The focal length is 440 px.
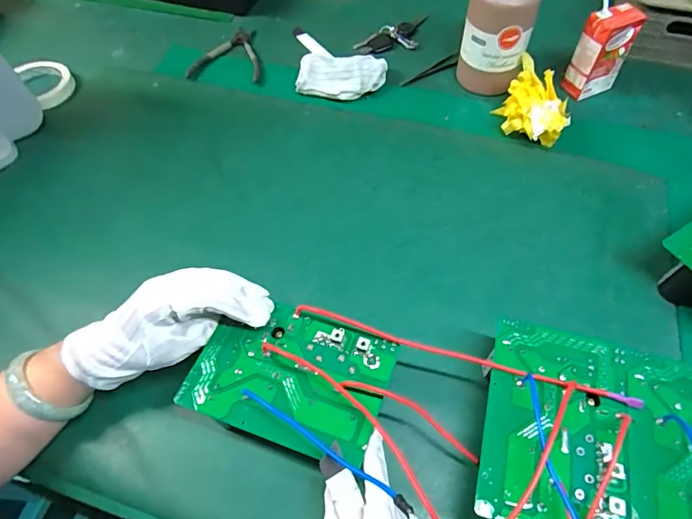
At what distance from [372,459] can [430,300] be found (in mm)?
181

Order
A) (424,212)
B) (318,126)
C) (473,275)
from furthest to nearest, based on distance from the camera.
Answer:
(318,126) → (424,212) → (473,275)

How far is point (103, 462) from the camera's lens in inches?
15.14

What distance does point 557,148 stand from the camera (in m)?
0.561

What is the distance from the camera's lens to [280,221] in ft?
1.744

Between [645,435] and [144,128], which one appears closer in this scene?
[645,435]

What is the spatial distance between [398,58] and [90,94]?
17.99 inches

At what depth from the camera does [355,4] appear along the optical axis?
2.508 feet

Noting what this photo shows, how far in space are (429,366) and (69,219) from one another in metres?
0.459

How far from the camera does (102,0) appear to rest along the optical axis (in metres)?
0.770

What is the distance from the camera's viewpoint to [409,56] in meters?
0.678

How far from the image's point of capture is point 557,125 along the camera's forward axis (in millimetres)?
515

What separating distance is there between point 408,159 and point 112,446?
0.438 meters

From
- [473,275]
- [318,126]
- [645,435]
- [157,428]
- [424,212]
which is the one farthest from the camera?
[318,126]

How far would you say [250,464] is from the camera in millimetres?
377

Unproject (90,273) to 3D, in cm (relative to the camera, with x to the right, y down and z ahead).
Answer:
(-29.1, 1.6, 51.8)

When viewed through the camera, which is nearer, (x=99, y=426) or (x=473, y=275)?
(x=99, y=426)

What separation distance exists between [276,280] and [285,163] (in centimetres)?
16.5

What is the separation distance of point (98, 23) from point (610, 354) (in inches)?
34.62

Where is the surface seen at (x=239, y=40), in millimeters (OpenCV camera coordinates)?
(-165, -343, 698)

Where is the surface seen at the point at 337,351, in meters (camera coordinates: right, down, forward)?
(-0.006, 0.080, 0.375)

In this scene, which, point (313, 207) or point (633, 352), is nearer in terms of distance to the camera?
point (633, 352)

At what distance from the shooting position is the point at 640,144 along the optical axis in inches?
22.05
